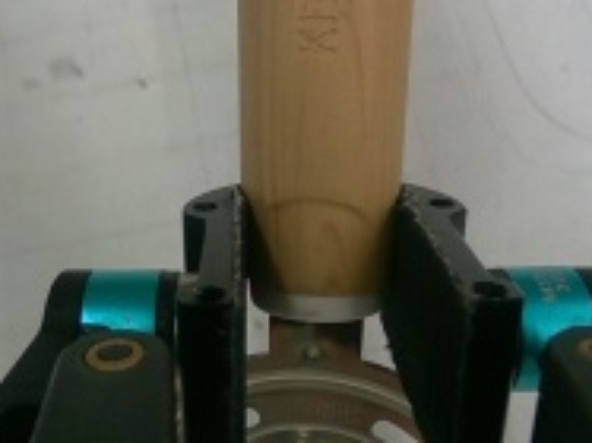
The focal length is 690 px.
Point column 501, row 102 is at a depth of 0.18 m.
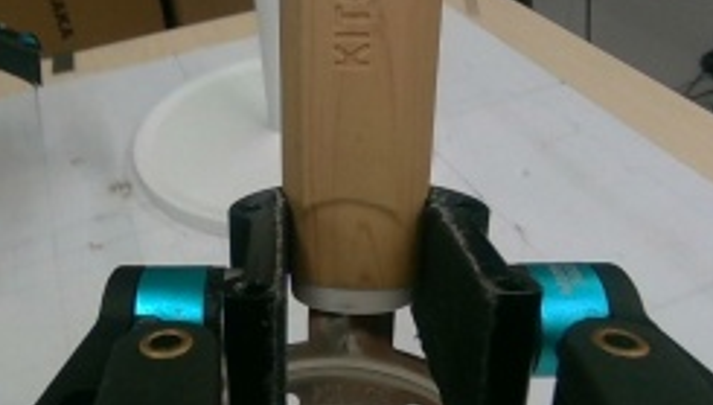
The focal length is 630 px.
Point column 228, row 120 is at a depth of 0.45 m.
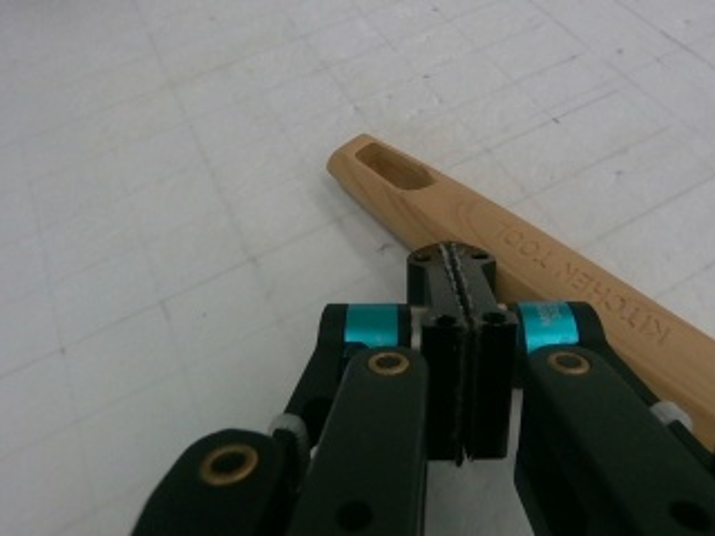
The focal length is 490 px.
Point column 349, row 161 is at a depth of 0.12 m.
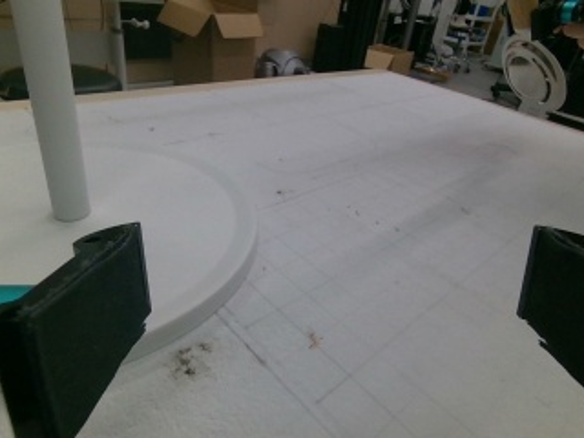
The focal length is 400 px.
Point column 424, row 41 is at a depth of 3.51 m.
